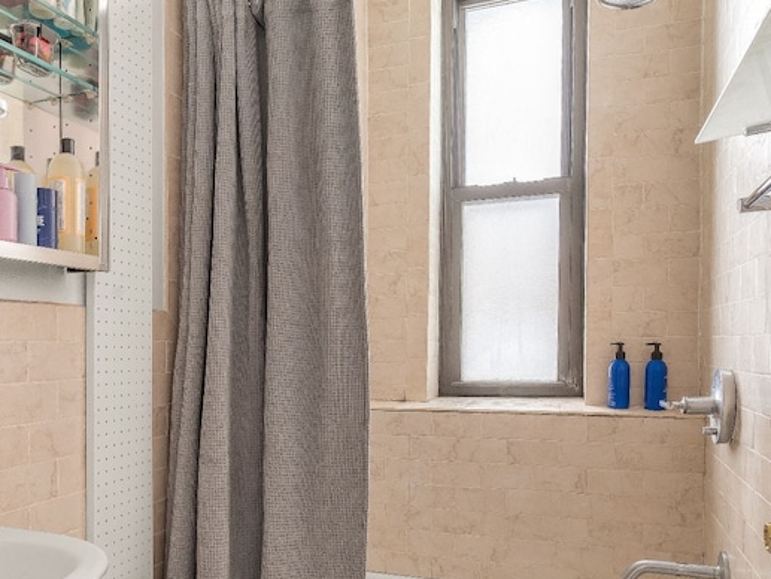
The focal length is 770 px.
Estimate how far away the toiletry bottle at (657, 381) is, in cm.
243.2
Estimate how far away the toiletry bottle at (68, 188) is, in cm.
158.6
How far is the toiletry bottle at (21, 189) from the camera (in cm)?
147.3
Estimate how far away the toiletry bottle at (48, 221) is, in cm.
152.0
